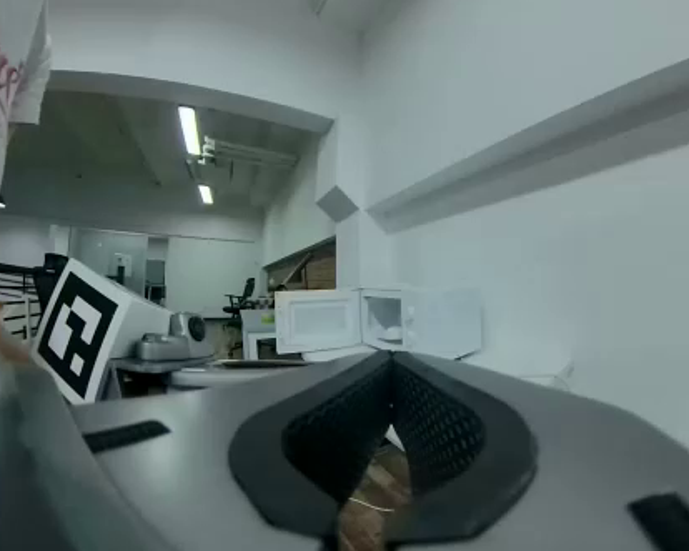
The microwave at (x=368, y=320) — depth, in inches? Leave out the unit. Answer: 45.5
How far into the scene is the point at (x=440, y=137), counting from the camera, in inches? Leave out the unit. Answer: 34.9
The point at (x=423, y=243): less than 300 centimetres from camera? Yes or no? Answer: Yes.
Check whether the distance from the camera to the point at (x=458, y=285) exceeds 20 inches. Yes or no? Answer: Yes.
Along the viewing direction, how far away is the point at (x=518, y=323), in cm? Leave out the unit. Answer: 76.9
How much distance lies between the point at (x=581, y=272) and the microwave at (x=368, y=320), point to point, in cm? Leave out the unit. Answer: 86.4
